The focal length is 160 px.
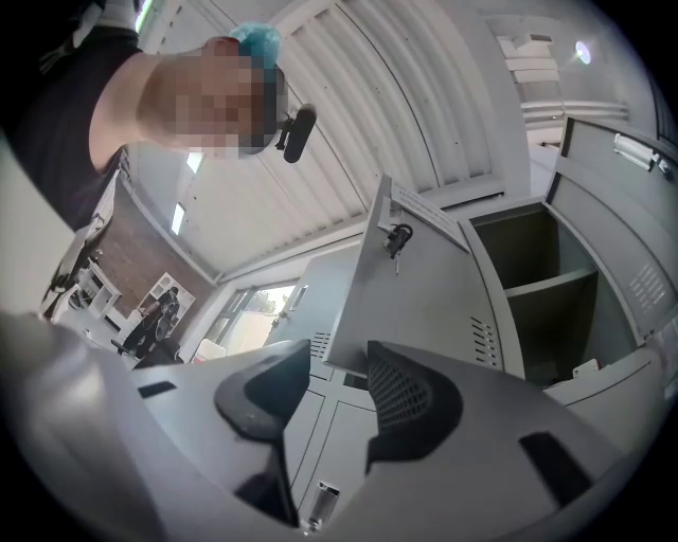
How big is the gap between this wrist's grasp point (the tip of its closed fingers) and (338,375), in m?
0.238

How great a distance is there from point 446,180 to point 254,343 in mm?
2764

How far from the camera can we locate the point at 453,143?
92.6cm

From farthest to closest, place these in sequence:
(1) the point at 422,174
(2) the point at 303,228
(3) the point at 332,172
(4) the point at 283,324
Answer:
(2) the point at 303,228 → (3) the point at 332,172 → (1) the point at 422,174 → (4) the point at 283,324

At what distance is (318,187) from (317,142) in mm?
452

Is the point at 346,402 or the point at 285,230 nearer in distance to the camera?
the point at 346,402

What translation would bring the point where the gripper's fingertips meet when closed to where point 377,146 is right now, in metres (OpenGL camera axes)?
(0.333, 1.057, -1.044)

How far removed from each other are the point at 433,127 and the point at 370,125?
50.6 cm

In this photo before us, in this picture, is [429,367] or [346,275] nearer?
[429,367]

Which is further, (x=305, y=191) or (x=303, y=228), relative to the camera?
(x=303, y=228)

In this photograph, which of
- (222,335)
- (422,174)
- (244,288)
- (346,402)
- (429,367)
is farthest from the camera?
(244,288)

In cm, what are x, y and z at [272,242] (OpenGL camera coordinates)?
(-103.1, 35.1, -237.6)

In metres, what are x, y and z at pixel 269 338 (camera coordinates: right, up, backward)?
(-0.226, -0.237, -0.471)

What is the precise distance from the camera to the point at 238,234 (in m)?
2.464

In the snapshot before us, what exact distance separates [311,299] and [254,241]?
243.1 cm

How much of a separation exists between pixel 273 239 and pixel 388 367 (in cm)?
250.1

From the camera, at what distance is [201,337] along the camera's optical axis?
2.633 metres

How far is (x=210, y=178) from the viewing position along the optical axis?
175.1 centimetres

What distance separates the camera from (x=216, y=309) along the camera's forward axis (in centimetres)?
306.4

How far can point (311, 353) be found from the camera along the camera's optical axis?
0.351 metres

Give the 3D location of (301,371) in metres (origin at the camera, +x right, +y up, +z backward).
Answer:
(-0.025, -0.070, -0.093)

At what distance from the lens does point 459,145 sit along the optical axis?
92.0 cm

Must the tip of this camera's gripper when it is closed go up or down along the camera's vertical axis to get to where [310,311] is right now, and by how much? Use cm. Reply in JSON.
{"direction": "down", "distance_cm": 8.5}

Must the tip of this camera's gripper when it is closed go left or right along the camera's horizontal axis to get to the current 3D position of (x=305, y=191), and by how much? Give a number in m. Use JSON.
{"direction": "left", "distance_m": 0.355}

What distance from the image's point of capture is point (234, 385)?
0.161ft

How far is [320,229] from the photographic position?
194.8 centimetres

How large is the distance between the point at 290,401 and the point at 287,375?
0.021 metres
